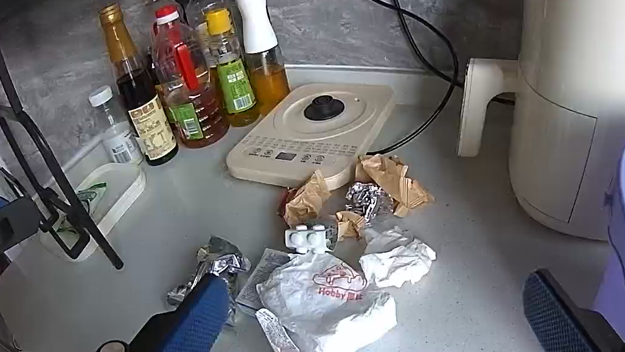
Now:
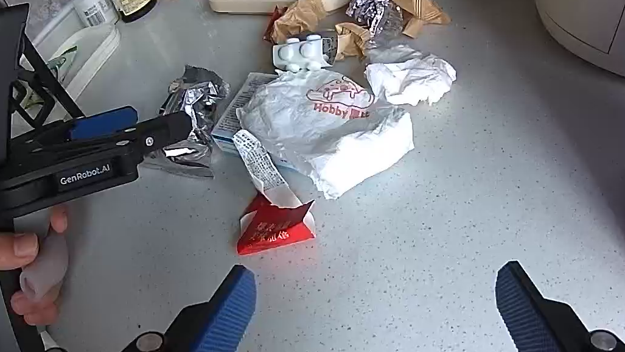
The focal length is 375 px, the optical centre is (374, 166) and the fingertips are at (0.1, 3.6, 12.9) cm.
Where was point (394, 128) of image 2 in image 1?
[381, 311]
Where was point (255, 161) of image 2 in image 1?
[272, 331]
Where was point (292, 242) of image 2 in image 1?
out of view
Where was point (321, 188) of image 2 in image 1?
out of view
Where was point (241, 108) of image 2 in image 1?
[261, 285]
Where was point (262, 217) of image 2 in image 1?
out of view
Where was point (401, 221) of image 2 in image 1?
out of view
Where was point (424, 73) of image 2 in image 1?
[407, 260]
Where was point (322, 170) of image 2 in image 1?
[324, 346]
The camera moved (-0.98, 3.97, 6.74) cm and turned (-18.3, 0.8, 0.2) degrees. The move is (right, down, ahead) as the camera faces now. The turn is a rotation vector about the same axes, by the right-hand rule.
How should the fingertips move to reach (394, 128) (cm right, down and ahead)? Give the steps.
Same point in image 1: (381, 311)
Lens distortion: too large to triangulate
Depth by eye ≈ 20.7 cm
Right of the camera = (x - centre x) * depth / focal length = (394 - 374) * 20.7 / 375 = 1.1 cm
Down from the camera = (y - centre y) * depth / focal length = (128 - 166) * 20.7 / 375 = -2.1 cm
From the fingertips = (right, down, depth) - fingertips = (1.1, -2.1, 20.7) - (0.1, 3.6, 12.9) = (1.0, -5.7, 7.8) cm
Would the fingertips close on that exact spot? no
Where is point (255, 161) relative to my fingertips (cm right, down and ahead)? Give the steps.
Same point in image 1: (272, 331)
Lens distortion: too large to triangulate
Depth by eye ≈ 19.9 cm
Right of the camera ≈ -6.6 cm
Down from the camera ≈ -0.2 cm
From the fingertips = (right, down, depth) - fingertips = (-6.6, -0.2, 19.9) - (0.1, 3.6, 12.9) = (-6.7, -3.8, 7.0) cm
Would the fingertips close on that exact spot? no
